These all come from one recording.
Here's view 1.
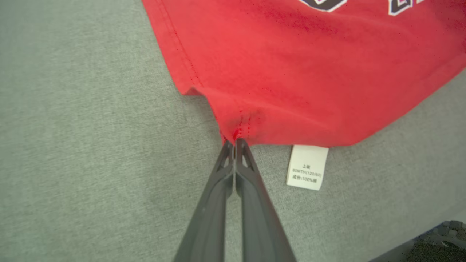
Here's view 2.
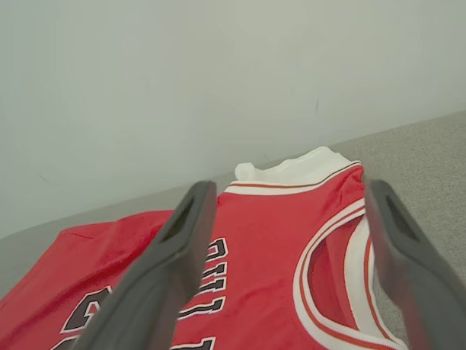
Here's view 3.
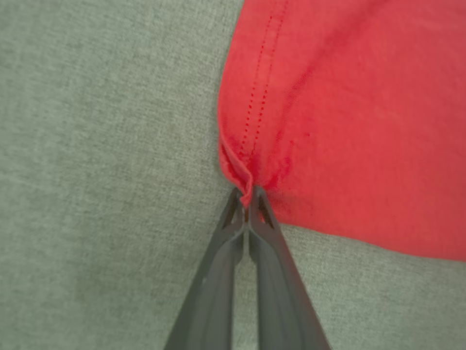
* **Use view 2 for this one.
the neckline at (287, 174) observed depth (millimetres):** 412
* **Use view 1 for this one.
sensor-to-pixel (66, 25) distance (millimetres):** 149
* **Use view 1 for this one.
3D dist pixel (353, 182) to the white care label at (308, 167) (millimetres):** 36
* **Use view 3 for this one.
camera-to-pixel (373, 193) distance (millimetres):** 104
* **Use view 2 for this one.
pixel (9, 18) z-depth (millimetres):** 646
